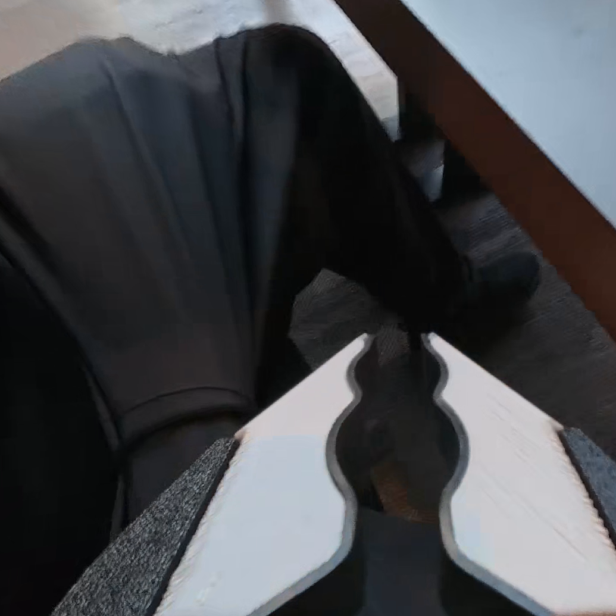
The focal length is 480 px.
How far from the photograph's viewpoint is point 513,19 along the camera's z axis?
0.16 metres

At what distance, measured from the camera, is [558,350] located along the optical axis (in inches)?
30.71

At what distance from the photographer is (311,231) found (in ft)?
1.12

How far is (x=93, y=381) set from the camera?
24.9 centimetres

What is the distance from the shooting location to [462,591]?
0.06 metres

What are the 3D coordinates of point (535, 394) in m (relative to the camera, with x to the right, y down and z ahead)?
(0.390, 0.146, 0.748)

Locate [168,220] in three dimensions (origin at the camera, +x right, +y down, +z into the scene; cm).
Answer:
(-6.3, -3.9, 26.2)

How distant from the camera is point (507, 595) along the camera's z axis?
0.06m

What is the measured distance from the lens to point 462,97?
0.16 m

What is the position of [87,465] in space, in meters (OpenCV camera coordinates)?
(-0.088, 0.067, 0.211)

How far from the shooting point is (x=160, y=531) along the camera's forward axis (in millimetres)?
76

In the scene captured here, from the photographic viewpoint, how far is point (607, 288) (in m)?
0.12
